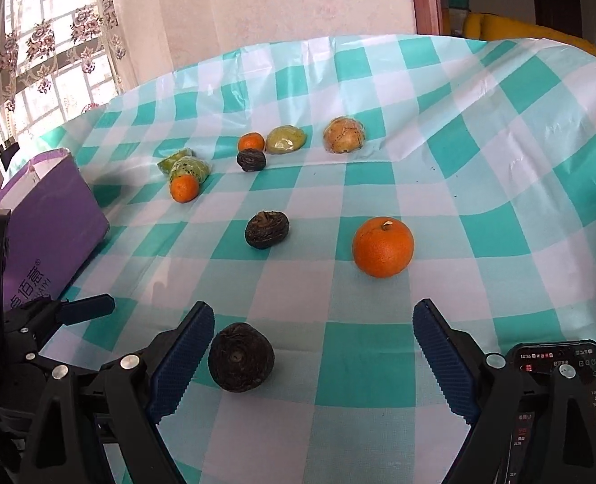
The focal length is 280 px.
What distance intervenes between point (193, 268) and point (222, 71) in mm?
392

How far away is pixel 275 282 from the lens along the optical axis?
21.2cm

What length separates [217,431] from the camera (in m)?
0.131

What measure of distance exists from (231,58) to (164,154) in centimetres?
21.4

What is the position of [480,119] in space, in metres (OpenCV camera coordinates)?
(0.177, -0.119, 0.209)

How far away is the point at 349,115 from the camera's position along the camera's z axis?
387mm

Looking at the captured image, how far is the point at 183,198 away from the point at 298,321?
23.3 centimetres

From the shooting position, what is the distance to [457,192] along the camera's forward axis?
246mm

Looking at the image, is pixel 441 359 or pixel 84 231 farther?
pixel 84 231

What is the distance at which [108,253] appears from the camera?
292 millimetres

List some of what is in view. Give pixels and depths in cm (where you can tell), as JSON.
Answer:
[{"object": "lit phone", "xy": [557, 365]}, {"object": "dark brown wrinkled round fruit", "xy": [241, 363], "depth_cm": 14.2}, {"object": "large smooth orange", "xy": [383, 247], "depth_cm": 17.5}]

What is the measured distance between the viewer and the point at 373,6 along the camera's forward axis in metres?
0.539

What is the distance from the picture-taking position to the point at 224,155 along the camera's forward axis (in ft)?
1.425

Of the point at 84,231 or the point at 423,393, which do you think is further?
the point at 84,231

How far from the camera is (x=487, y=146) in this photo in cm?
20.6

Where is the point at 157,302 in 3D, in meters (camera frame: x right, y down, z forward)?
(-0.123, 0.054, 0.217)

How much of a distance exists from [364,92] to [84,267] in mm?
469

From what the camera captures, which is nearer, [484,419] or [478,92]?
[484,419]
